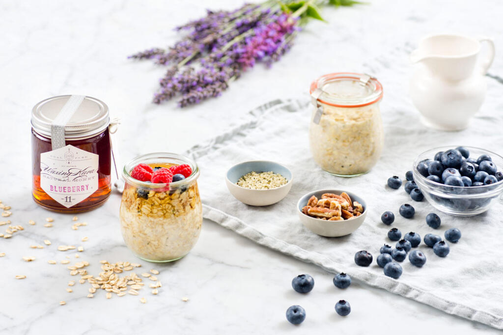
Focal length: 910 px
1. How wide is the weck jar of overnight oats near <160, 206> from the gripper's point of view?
7.0 cm, roughly.
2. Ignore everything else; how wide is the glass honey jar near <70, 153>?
Around 7.2 cm, I'd say.
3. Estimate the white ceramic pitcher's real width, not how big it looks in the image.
About 10.6 cm, judging by the image.
